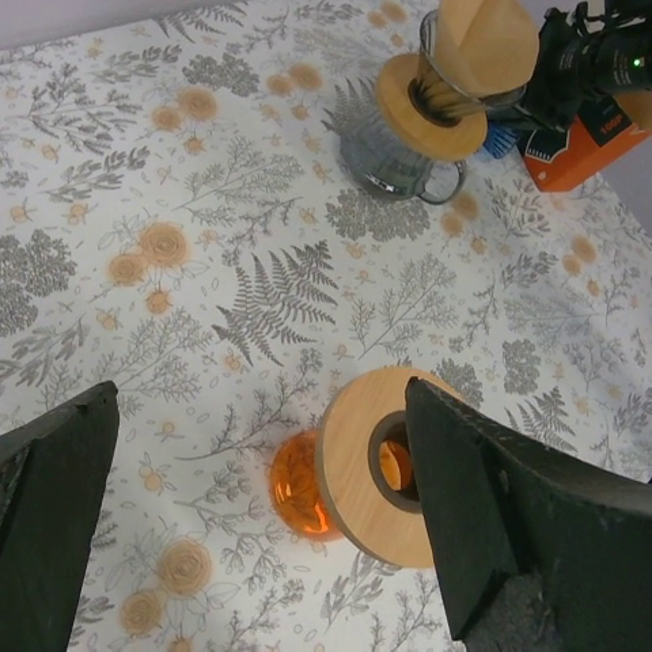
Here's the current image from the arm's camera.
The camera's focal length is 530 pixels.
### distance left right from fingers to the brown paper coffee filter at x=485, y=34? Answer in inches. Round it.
Right 7 inches

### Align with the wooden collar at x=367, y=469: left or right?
Right

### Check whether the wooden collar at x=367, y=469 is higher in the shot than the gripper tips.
No

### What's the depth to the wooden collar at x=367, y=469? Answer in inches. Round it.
12 inches

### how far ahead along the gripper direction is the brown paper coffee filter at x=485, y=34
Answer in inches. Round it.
16 inches

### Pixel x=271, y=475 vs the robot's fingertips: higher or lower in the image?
Lower

